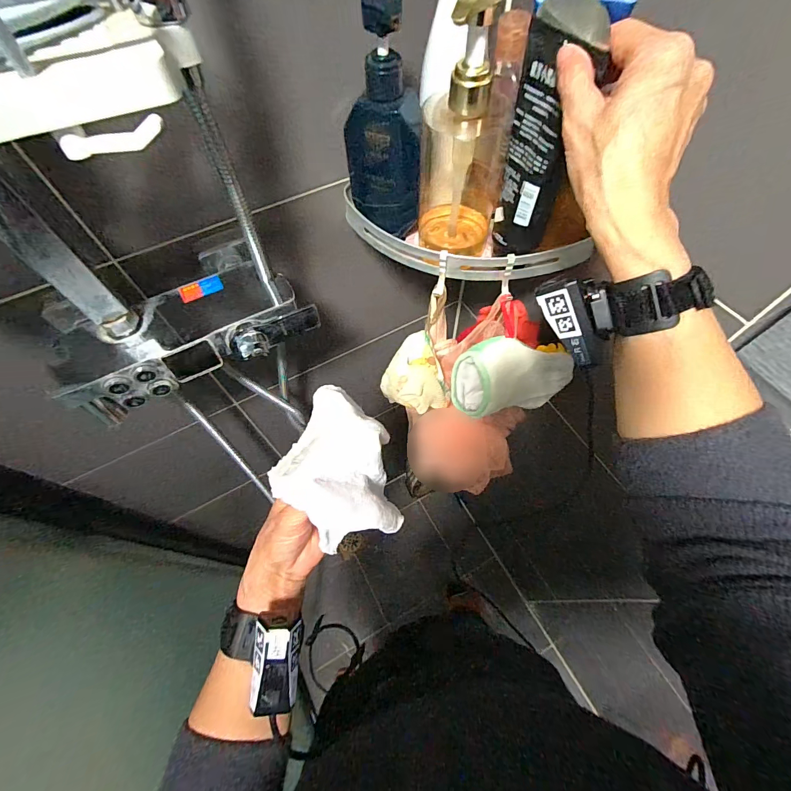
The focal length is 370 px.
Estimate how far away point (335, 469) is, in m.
0.30
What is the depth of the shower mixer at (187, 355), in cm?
38.9
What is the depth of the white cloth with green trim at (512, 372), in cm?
46.3
